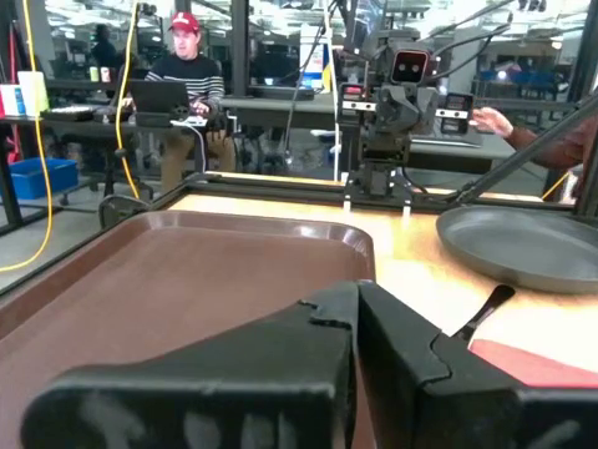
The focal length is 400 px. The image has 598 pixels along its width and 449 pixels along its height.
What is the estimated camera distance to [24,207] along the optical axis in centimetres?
329.7

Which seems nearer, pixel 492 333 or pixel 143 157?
pixel 492 333

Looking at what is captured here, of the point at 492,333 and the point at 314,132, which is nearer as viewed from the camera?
the point at 492,333

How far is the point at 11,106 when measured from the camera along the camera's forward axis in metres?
2.310

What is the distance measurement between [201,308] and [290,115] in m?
0.749

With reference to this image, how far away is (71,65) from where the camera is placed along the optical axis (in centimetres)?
379.5

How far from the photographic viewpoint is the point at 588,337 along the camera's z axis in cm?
40.0

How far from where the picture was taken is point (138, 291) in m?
0.456

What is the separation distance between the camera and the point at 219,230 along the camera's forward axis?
2.060ft

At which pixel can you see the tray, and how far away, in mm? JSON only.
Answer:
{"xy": [192, 275], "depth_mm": 497}

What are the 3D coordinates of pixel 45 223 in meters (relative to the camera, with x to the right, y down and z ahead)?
(-1.961, -0.005, 3.142)

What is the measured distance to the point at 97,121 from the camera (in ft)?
7.435

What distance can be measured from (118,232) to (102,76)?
139.26 inches

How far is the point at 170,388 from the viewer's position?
0.118ft

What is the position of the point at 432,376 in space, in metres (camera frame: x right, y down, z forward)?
(0.020, 0.022, 0.058)

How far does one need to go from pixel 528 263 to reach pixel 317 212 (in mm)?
345

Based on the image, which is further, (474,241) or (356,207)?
(356,207)

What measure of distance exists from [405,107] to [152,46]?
3.580 metres
